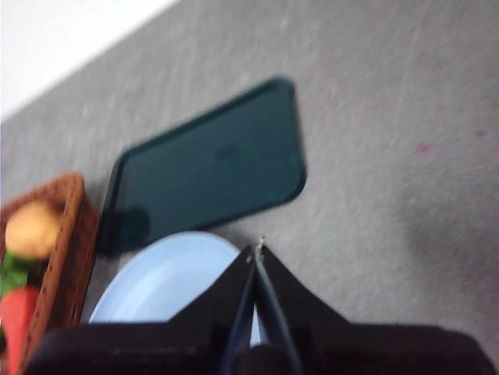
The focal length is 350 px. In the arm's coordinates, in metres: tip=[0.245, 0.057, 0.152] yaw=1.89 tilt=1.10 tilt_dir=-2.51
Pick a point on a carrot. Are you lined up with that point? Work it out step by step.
Carrot: at (18, 304)
Going straight down, the gripper lands at: (368, 352)
Gap right in the picture ≈ -0.346 m
Gap up in the picture ≈ 0.069 m
Picture right, in the arm's axes = (cos(yaw), sin(yaw)) = (cos(1.89), sin(1.89)) = (-0.314, 0.949)
Picture up, in the arm's axes = (-sin(yaw), cos(yaw)) = (-0.949, -0.314)
Move = gap right * picture right + gap up * picture up = -0.346 * (-0.314, 0.949) + 0.069 * (-0.949, -0.314) = (0.043, -0.350) m
New position = tip + move = (0.245, 0.057) + (0.043, -0.350) = (0.288, -0.293) m
Length of the move = sqrt(0.043^2 + (-0.350)^2) = 0.353 m
Lined up (within 0.02 m)? 0.353 >= 0.02, so no
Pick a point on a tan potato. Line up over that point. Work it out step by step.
Tan potato: at (32, 230)
Going straight down, the gripper lands at: (368, 352)
Gap right in the picture ≈ -0.327 m
Gap up in the picture ≈ 0.142 m
Picture right, in the arm's axes = (cos(yaw), sin(yaw)) = (cos(1.89), sin(1.89)) = (-0.314, 0.949)
Picture up, in the arm's axes = (-sin(yaw), cos(yaw)) = (-0.949, -0.314)
Move = gap right * picture right + gap up * picture up = -0.327 * (-0.314, 0.949) + 0.142 * (-0.949, -0.314) = (-0.032, -0.355) m
New position = tip + move = (0.245, 0.057) + (-0.032, -0.355) = (0.213, -0.298) m
Length of the move = sqrt((-0.032)^2 + (-0.355)^2) = 0.356 m
Lined up before the move (within 0.02 m)? 0.356 >= 0.02, so no
